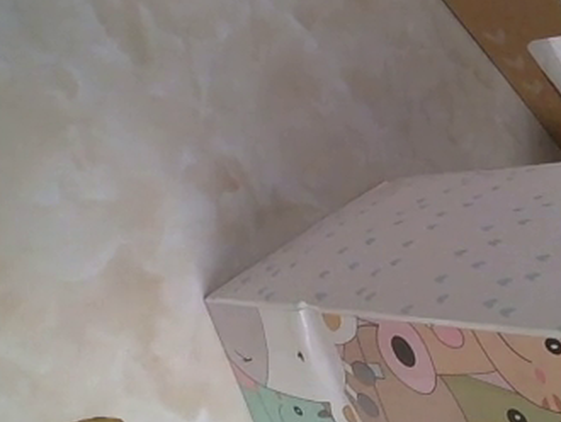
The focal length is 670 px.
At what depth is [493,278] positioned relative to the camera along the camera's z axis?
0.16 m

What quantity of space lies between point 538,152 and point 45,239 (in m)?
0.30

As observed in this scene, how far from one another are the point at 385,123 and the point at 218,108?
9.4 centimetres

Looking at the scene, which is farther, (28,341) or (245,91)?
(245,91)

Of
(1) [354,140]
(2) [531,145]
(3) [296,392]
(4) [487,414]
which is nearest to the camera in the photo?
(4) [487,414]

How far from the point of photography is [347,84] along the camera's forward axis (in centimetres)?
29.4

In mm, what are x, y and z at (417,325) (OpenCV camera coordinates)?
(34, 28, 165)

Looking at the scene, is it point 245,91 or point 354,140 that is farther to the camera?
point 354,140

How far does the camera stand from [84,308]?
211mm

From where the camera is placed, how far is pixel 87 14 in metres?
0.22

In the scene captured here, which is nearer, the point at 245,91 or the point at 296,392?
the point at 296,392

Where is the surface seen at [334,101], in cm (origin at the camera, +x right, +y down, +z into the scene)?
(2.3, -4.7, 28.8)

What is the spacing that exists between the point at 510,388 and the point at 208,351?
0.392 feet

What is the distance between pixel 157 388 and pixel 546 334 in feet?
0.45

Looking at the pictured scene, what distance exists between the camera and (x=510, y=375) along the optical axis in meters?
0.15

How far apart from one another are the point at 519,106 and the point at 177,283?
24.8 cm

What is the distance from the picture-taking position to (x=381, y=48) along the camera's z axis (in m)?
0.31

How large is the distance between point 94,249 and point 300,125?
10.2cm

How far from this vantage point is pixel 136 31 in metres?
0.23

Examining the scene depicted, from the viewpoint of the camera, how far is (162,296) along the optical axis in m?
0.23

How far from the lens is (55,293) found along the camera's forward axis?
0.20m

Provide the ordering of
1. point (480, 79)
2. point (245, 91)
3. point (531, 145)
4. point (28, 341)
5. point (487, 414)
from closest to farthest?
point (487, 414), point (28, 341), point (245, 91), point (480, 79), point (531, 145)

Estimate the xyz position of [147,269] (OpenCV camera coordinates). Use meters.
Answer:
(-0.045, 0.020, 0.226)
